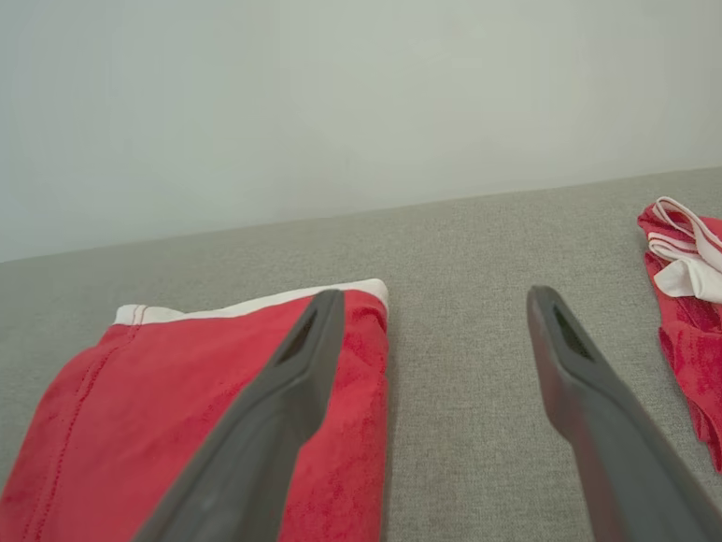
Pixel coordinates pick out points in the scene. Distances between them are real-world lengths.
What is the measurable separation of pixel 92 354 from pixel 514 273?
0.836 feet

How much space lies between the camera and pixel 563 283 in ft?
0.944

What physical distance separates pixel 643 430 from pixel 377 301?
209 mm

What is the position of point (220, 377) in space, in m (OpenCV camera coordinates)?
(-0.068, 0.052, 0.239)

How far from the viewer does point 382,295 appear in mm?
280

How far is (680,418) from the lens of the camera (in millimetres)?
192

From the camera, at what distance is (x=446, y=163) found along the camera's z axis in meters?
0.604

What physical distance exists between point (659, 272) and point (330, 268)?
0.810ft

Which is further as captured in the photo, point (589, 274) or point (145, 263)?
point (145, 263)

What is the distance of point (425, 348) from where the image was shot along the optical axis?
276 millimetres

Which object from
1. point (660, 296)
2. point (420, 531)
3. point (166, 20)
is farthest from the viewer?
point (166, 20)

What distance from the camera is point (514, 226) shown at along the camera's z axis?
0.369 metres

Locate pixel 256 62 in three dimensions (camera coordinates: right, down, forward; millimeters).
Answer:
(-123, -252, 587)

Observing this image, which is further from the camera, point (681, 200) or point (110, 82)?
point (110, 82)

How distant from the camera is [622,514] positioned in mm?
54

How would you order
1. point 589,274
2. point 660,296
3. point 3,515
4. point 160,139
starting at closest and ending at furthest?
point 3,515 → point 660,296 → point 589,274 → point 160,139

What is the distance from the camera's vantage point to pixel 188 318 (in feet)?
0.951

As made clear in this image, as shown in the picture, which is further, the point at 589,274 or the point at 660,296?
the point at 589,274

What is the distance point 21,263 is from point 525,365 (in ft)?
1.913

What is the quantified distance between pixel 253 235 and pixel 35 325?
0.631 feet

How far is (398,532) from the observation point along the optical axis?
197mm

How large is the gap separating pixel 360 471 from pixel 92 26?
637 millimetres

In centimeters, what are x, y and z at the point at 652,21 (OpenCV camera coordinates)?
(32.2, -28.2, 46.1)
